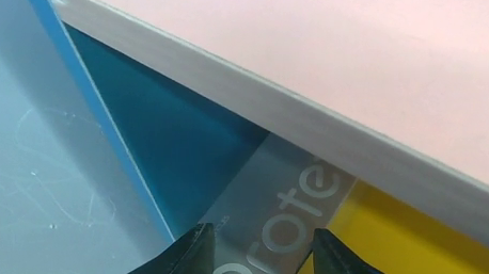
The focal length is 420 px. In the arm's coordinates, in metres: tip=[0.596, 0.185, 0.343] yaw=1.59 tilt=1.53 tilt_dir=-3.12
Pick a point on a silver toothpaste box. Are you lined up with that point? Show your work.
Silver toothpaste box: pixel (274, 236)
Where the gripper would land if lowered straight down: (262, 236)
Gap right in the image ~ 0.005 m
Gap up in the image ~ 0.000 m
Image right, in the arm's axes = (cos(yaw), sin(yaw)) = (cos(1.59), sin(1.59)) = (-0.019, 1.000)
Image up, in the arm's axes = (-sin(yaw), cos(yaw)) = (-1.000, -0.019)
Move = gap right * image right + gap up * image up = 0.005 * (-0.019, 1.000) + 0.000 * (-1.000, -0.019) = (0.000, 0.005) m
Target = tip + move = (0.596, 0.185) + (0.000, 0.005) = (0.596, 0.190) m
Distance to move = sqrt(0.000**2 + 0.005**2) = 0.005 m
Lined up (within 0.02 m)? 0.005 < 0.02, so yes
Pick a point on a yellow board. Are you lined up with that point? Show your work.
Yellow board: pixel (435, 268)
Where the gripper would land if lowered straight down: (262, 236)
Gap right in the image ~ 0.073 m
Gap up in the image ~ 0.005 m, after correcting for the viewing angle (in raw pixels, the point is below the landing spot)
Image right, in the arm's axes = (cos(yaw), sin(yaw)) = (cos(1.59), sin(1.59)) = (-0.019, 1.000)
Image up, in the arm's axes = (-sin(yaw), cos(yaw)) = (-1.000, -0.019)
Move = gap right * image right + gap up * image up = 0.073 * (-0.019, 1.000) + 0.005 * (-1.000, -0.019) = (-0.006, 0.073) m
Target = tip + move = (0.596, 0.185) + (-0.006, 0.073) = (0.590, 0.258) m
Distance to move = sqrt((-0.006)**2 + 0.073**2) = 0.073 m
Lined up (within 0.02 m)? 0.073 >= 0.02, so no
